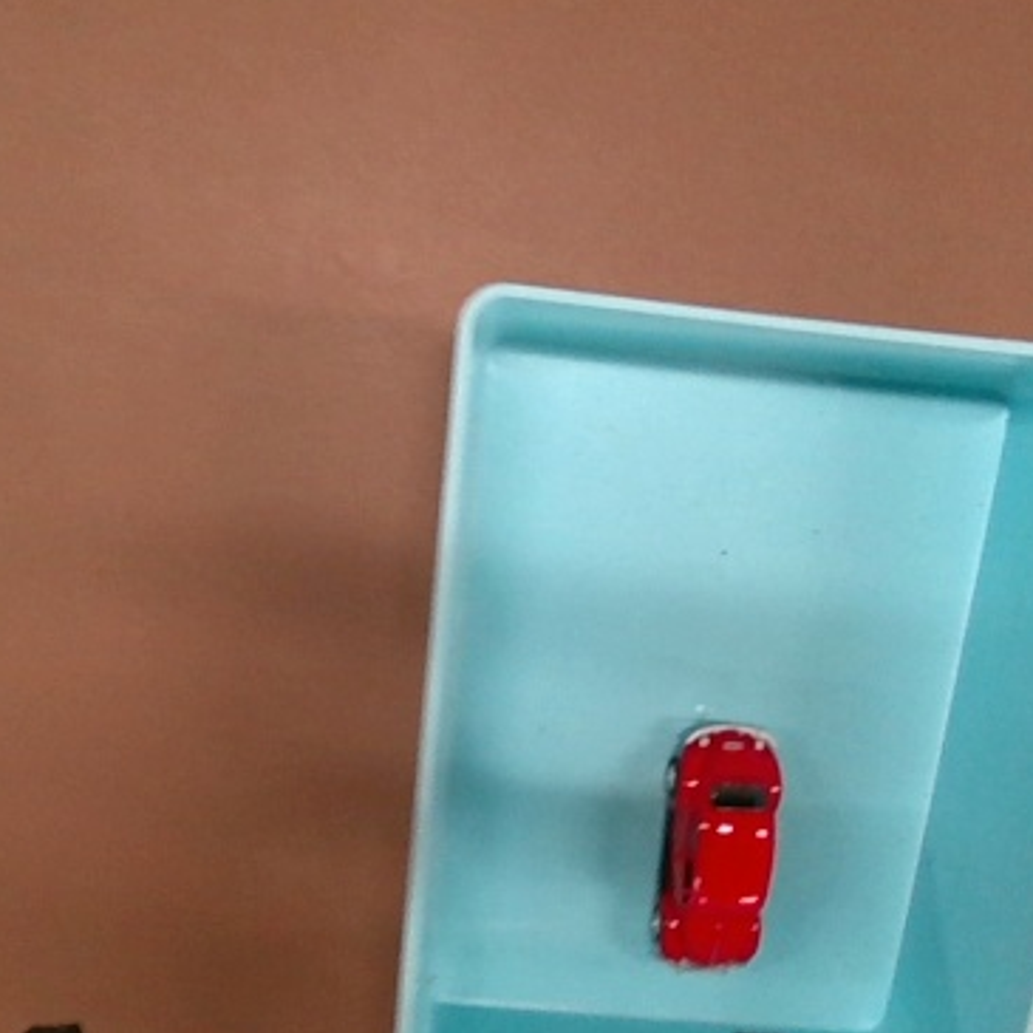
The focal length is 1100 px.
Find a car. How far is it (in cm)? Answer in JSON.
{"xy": [725, 785], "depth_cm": 44.6}
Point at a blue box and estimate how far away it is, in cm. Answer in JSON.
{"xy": [853, 539], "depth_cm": 46.4}
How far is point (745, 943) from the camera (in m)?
0.459
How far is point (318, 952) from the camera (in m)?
0.501
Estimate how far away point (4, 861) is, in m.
0.486
